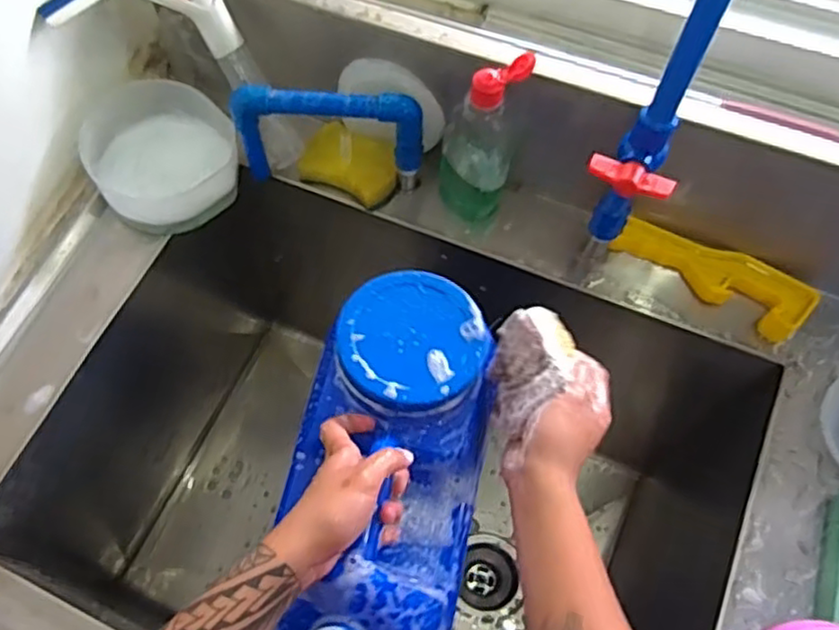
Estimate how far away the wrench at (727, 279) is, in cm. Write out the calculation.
Opposite edges: (622, 230), (805, 321)
True span across the line of sight ≈ 19.6 cm
Apparent span = √((805 - 622)² + (321 - 230)²) = 204 px
Focal length ≈ 680 px
Distance from the camera = focal length · true span / apparent span = 680 · 19.6 / 204 = 65.3 cm
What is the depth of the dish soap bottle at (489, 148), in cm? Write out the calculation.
Opposite edges: (522, 53), (480, 224)
True span across the line of sight ≈ 16.7 cm
Apparent span = √((522 - 480)² + (224 - 53)²) = 176 px
Distance from the camera = focal length · true span / apparent span = 680 · 16.7 / 176 = 64.5 cm
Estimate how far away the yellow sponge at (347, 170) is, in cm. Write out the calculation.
Opposite edges: (305, 144), (397, 183)
True span across the line of sight ≈ 10.7 cm
Apparent span = √((397 - 305)² + (183 - 144)²) = 100 px
Distance from the camera = focal length · true span / apparent span = 680 · 10.7 / 100 = 72.8 cm
